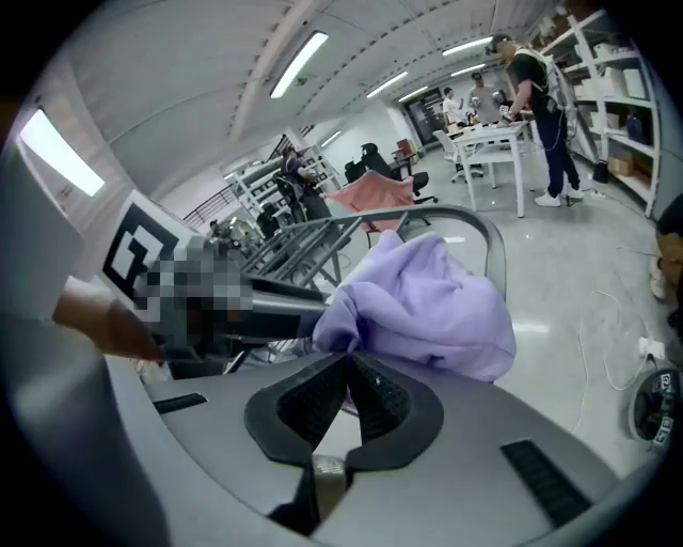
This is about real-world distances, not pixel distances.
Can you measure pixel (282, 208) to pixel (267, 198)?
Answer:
34.8 centimetres.
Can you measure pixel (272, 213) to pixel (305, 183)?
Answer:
99.5 centimetres.
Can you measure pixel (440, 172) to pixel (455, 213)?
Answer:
383.8 centimetres.
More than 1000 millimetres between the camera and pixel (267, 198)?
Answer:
Yes.
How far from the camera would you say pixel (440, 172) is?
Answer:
289.1 centimetres.
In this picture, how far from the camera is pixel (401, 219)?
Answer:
26.8 centimetres.
